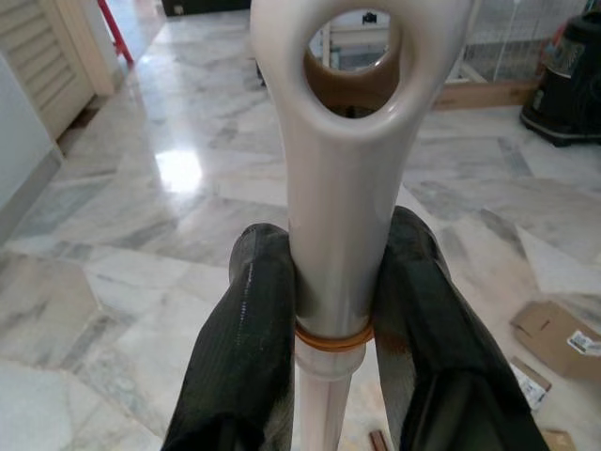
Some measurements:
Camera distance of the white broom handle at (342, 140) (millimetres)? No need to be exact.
That's 58 mm.

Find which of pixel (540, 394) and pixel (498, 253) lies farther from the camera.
Pixel (498, 253).

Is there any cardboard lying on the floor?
Yes, on the right side.

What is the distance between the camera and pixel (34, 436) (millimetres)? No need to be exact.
Close to 763 mm.

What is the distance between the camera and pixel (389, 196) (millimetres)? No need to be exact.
Pixel (389, 196) sits about 68 mm away.

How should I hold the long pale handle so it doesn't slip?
Grip it firmly around the shaft from both sides, since its surface looks smooth and glossy.

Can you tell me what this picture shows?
A gripper with two dark fingers holds a pale, glossy handle with a hole through its end, above a marble-patterned floor with some cardboard boxes on it.

